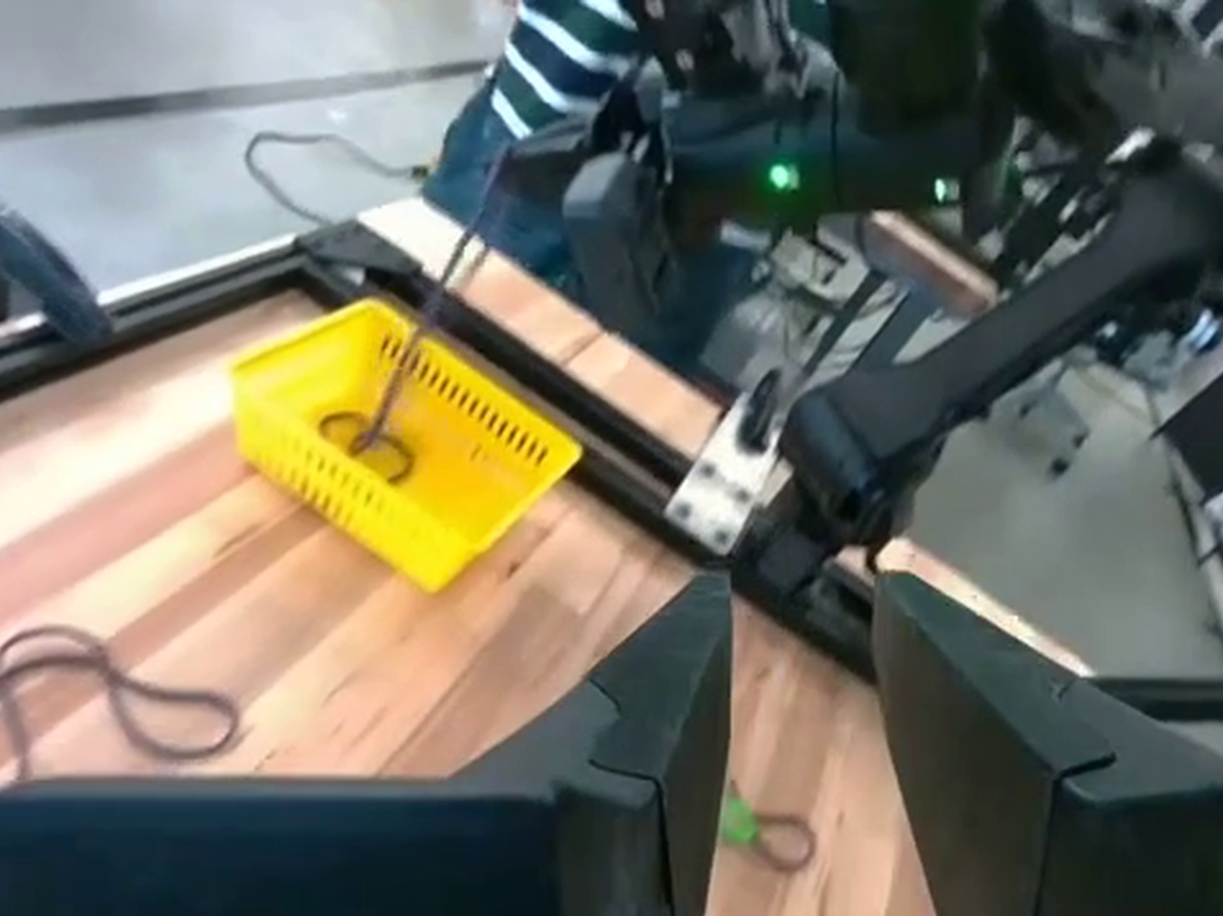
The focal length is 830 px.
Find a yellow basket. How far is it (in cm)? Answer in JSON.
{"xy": [488, 450], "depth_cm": 49.8}
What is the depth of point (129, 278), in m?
1.66
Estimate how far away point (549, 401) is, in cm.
58.3
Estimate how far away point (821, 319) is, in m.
2.84
